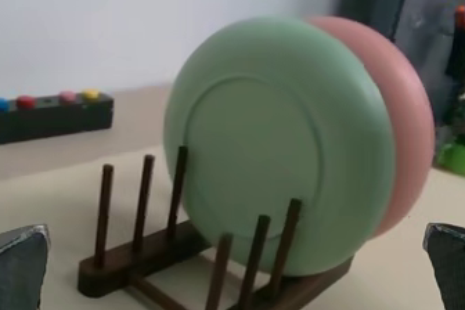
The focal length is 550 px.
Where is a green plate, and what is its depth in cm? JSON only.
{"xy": [277, 114], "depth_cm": 35.6}
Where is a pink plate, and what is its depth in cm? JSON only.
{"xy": [403, 93], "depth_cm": 38.0}
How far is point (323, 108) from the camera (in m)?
0.34
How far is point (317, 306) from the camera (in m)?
0.43
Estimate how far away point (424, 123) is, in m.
0.38
